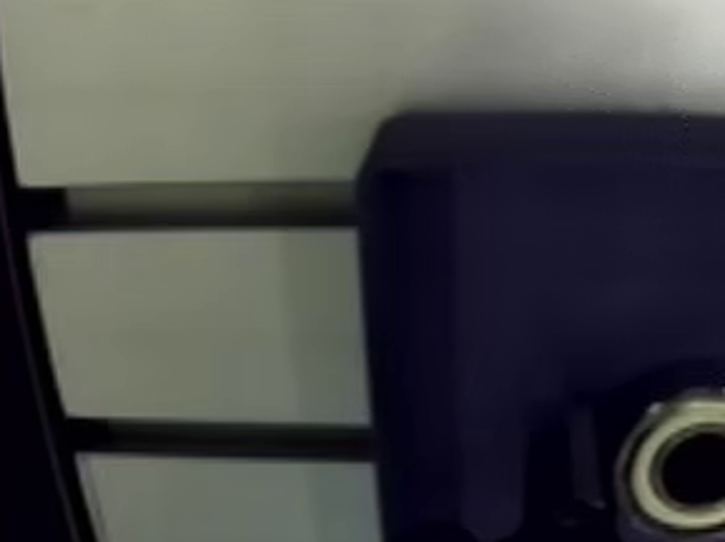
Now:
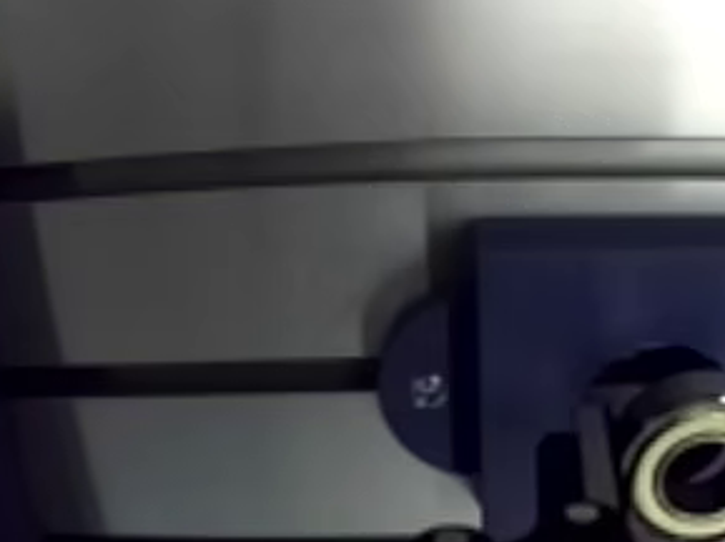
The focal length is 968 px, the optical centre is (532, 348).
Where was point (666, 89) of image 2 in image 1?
out of view
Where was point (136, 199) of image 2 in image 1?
out of view
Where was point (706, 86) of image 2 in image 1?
out of view
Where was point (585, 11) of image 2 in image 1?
out of view
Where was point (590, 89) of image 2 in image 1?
out of view
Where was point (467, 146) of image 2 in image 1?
out of view
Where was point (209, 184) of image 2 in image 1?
out of view
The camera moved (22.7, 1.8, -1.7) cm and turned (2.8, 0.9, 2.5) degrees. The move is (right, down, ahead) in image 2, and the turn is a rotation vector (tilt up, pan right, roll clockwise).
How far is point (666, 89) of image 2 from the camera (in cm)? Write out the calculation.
In image 1: out of view, so can't triangulate
Depth by eye ≈ 19.9 cm
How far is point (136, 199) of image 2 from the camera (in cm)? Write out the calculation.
In image 1: out of view, so can't triangulate
Depth by eye ≈ 20.0 cm
